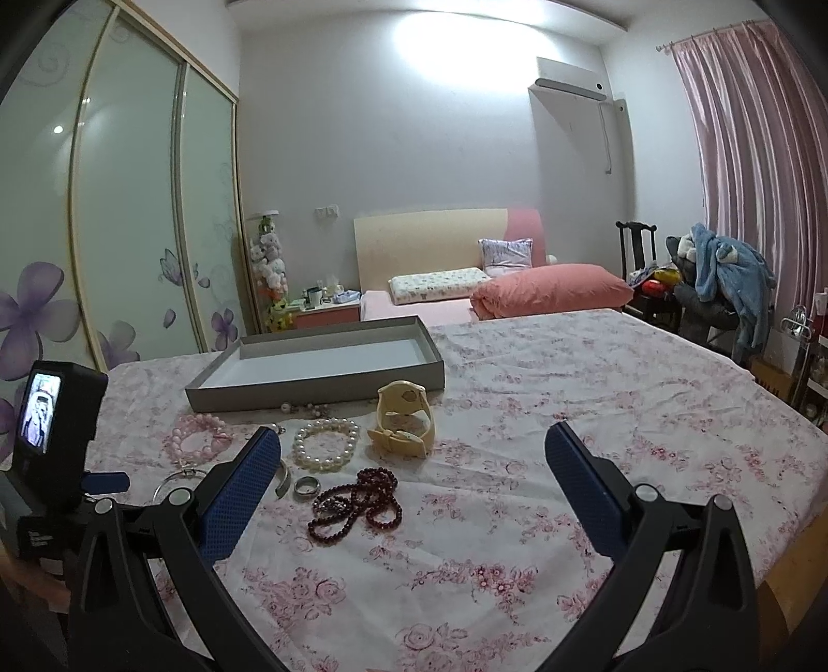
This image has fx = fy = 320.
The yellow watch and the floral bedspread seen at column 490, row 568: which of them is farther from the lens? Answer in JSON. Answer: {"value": "yellow watch"}
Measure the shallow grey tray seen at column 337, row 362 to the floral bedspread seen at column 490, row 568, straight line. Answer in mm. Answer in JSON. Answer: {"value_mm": 365}
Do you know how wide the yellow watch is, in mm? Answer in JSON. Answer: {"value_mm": 56}
